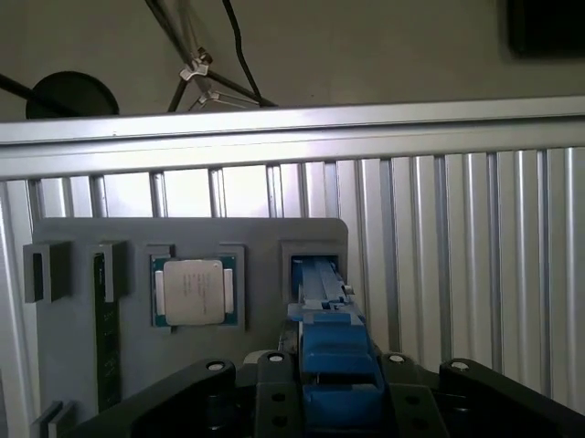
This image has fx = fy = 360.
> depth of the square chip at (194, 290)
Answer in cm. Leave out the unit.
23.1
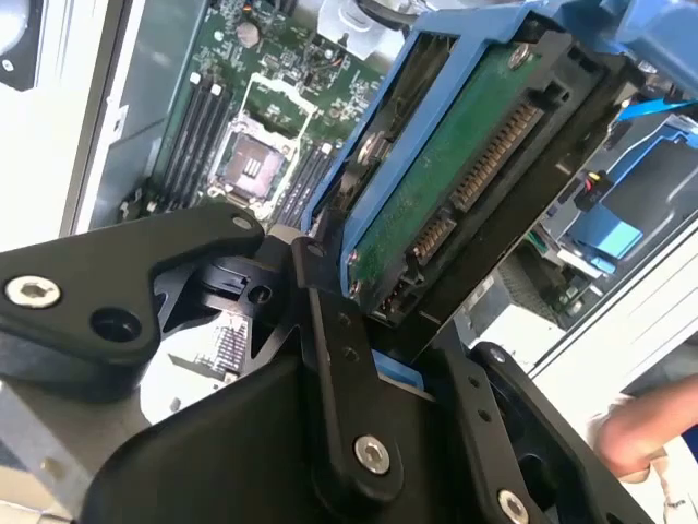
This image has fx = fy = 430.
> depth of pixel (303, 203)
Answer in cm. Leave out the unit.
48.1
